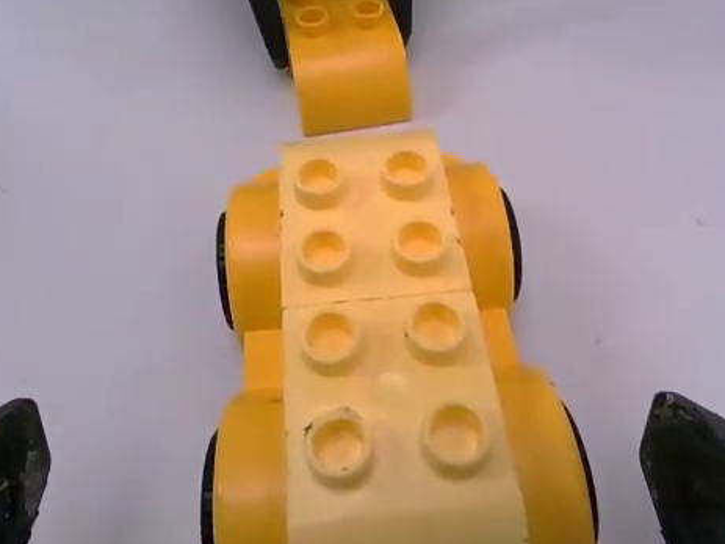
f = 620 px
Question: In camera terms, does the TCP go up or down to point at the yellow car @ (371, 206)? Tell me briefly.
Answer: Up, in the image.

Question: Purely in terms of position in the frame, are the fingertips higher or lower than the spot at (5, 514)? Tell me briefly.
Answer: The fingertips are higher in the frame.

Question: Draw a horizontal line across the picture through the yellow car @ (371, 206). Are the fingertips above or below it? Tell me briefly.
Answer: The fingertips appear below the yellow car @ (371, 206) in the picture.

